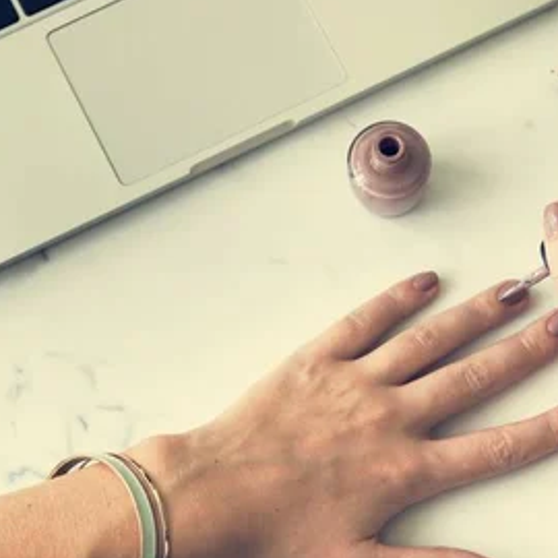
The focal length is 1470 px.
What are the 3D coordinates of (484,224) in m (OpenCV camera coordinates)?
(0.11, -0.03, 0.83)

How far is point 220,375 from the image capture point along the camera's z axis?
83 cm

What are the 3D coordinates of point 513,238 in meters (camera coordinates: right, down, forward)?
(0.13, -0.02, 0.83)

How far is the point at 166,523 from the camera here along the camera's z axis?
30.9 inches

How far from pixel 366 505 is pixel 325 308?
0.36 ft

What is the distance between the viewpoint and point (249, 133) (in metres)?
0.82

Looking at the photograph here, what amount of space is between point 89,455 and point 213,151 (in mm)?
182

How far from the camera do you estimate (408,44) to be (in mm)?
825

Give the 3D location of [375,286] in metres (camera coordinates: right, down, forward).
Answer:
(0.05, 0.00, 0.83)

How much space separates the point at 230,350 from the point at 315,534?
111 mm

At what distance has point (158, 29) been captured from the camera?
32.4 inches

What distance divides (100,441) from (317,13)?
269mm

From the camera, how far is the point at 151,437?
0.82m

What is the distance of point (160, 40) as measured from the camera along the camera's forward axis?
0.82m

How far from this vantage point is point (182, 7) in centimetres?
82

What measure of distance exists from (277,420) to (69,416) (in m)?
0.12

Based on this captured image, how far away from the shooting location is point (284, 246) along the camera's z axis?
2.73ft

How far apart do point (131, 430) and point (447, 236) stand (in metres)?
0.21
